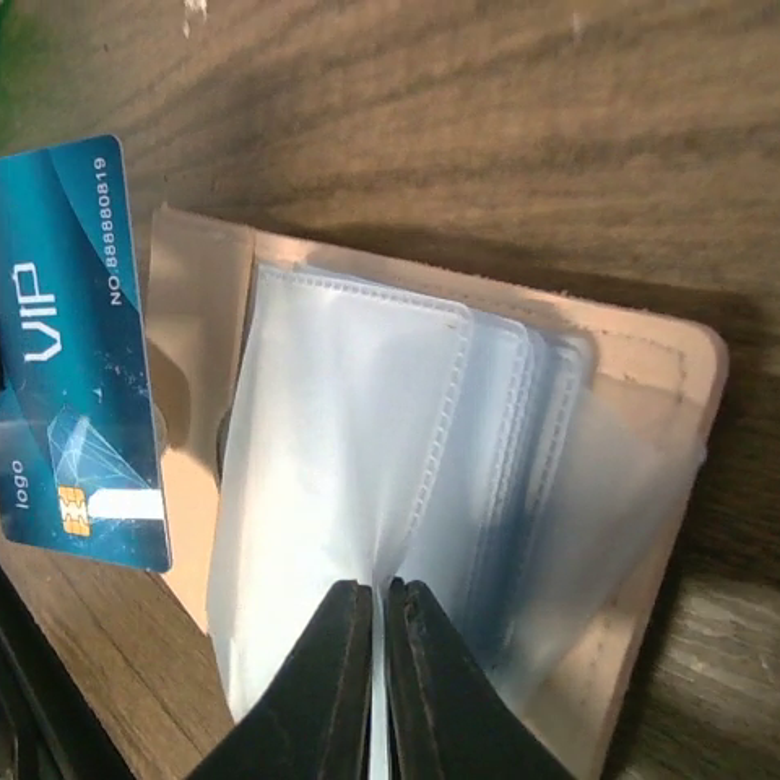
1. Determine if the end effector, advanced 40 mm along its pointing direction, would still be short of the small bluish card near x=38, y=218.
Yes
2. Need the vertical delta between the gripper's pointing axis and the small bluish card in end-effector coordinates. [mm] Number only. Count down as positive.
-49
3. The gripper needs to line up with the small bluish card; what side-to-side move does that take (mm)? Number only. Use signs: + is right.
-69
